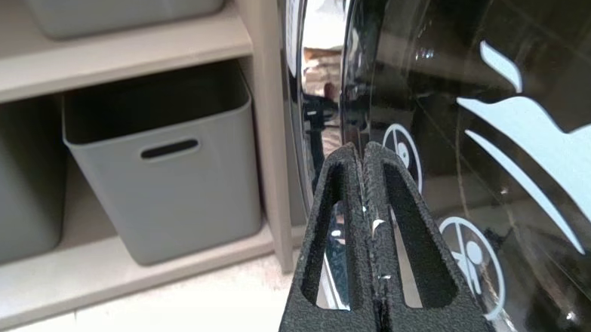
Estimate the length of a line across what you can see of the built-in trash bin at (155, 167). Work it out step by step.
True size: about 24.1 cm
Edge pixels: (89, 181), (254, 148)
Apparent size = sqrt((254 - 89)^2 + (181 - 148)^2) = 168 px
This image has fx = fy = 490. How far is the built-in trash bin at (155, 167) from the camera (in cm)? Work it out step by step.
Depth = focal length * true size / apparent size = 490 * 24.1 / 168 = 70.3 cm
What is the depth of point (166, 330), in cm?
82.8
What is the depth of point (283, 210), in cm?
77.5
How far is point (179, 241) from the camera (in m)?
0.841
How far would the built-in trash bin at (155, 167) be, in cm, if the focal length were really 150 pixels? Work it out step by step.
Depth = focal length * true size / apparent size = 150 * 24.1 / 168 = 21.5 cm
